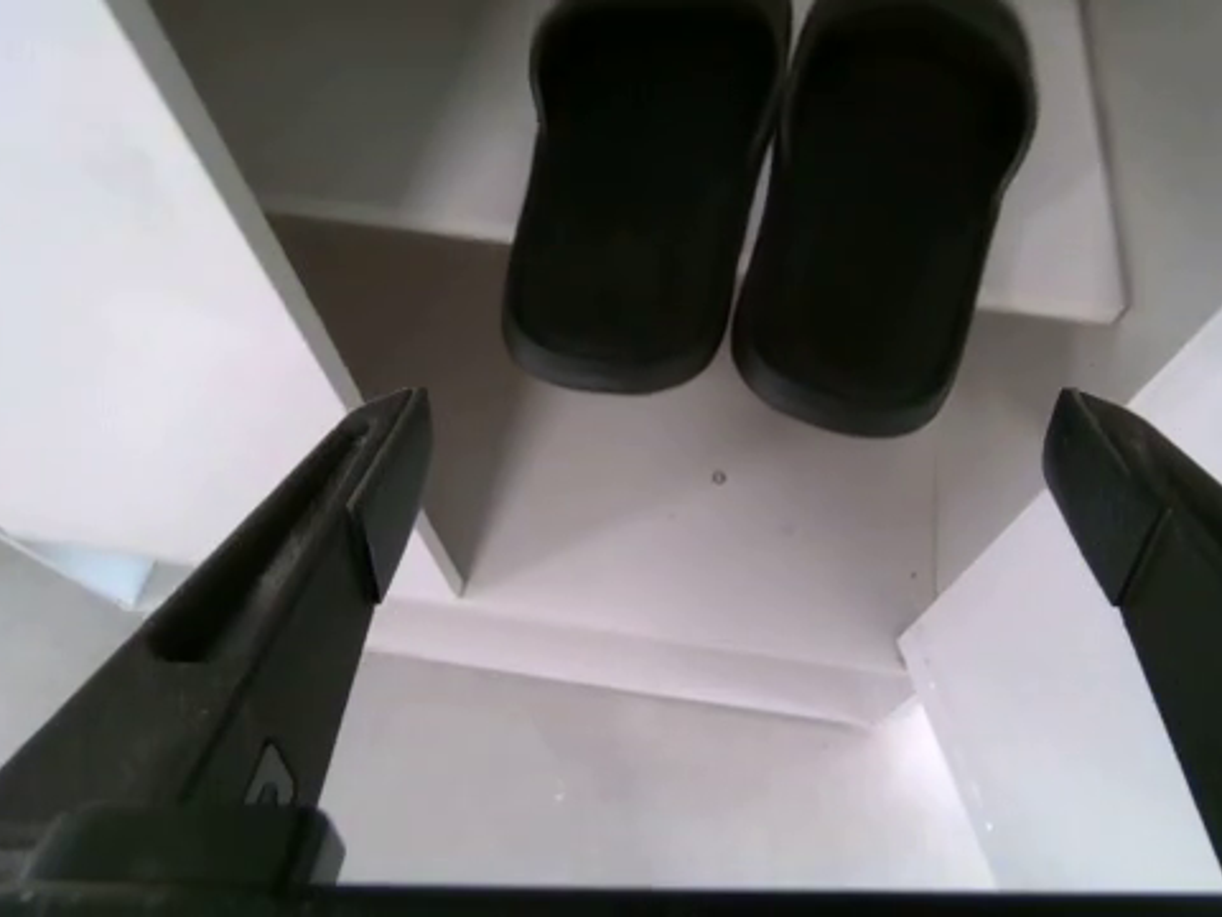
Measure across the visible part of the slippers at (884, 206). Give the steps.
Physical size ≈ 7.6 cm
Edges: (769, 174), (991, 237)
Size in the image = sqrt((991 - 769)^2 + (237 - 174)^2) = 231 px
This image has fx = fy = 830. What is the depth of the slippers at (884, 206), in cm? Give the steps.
Depth = focal length * physical size / size in the image = 830 * 7.6 / 231 = 27.3 cm
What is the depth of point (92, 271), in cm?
20.2
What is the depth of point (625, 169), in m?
0.278
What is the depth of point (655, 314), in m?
0.261
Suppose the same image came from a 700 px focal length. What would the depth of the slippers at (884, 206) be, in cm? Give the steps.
Depth = focal length * physical size / size in the image = 700 * 7.6 / 231 = 23.0 cm
